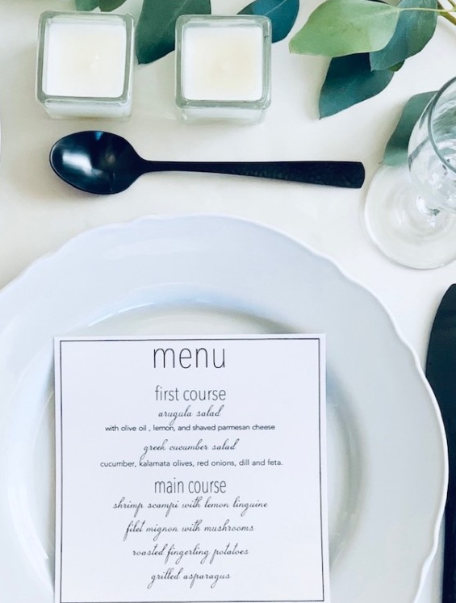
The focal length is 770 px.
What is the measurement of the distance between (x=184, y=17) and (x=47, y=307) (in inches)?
9.5

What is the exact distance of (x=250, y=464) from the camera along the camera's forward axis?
59cm

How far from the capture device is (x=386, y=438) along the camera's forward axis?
1.91 ft

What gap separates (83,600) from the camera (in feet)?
1.87

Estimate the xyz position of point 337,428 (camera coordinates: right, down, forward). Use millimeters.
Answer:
(84, 98, 598)

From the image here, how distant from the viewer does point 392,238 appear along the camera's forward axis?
63 centimetres

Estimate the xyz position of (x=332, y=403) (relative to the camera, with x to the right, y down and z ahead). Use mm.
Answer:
(80, 78, 597)

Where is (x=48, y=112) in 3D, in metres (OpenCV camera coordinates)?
(-0.14, -0.15, 0.61)

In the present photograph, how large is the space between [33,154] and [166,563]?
0.34m

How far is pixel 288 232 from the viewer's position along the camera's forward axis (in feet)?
2.05

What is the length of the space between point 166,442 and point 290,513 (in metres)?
0.11

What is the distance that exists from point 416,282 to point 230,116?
0.20 m

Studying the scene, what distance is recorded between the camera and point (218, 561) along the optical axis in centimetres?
58

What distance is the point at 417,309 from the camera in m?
0.63

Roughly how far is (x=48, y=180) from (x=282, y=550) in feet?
1.12

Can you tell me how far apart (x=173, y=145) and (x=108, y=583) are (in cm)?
34

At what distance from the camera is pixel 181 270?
59 cm

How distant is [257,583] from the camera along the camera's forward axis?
0.58 m
